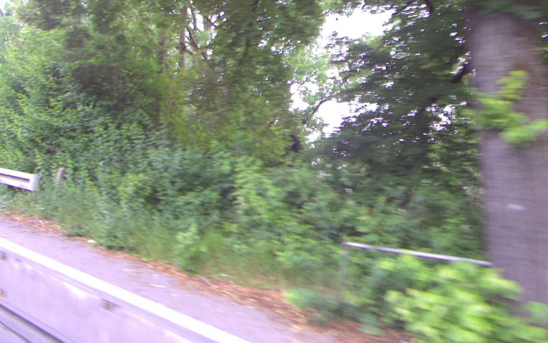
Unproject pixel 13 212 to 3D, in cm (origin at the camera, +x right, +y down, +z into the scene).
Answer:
(-489, 75, 869)

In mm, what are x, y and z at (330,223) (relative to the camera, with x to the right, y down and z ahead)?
(690, 601, 5002)

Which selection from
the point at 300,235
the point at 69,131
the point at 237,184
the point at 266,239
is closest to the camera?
the point at 300,235

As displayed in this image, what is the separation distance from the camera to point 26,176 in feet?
29.1

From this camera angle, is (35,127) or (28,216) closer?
(28,216)

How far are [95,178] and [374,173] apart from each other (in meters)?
5.47

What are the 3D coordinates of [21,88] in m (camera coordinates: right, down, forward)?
(-5.49, -1.74, 10.08)

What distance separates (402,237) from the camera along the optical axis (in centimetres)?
463

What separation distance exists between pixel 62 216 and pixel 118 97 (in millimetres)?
2934

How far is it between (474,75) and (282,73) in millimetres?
4355

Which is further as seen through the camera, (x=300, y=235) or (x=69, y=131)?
(x=69, y=131)

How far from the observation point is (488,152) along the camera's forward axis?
126 inches

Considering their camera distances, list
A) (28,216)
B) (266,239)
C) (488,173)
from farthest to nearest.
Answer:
(28,216), (266,239), (488,173)

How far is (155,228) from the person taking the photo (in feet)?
20.7

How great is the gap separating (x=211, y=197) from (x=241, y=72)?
8.01 feet

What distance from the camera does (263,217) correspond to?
5.13 m

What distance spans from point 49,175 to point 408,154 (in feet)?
24.9

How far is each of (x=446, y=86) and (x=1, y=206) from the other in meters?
8.22

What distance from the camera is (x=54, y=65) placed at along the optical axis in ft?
30.3

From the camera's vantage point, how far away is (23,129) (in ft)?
30.0

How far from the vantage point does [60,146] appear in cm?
895

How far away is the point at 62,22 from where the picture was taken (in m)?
7.63

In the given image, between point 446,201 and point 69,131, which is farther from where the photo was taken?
point 69,131
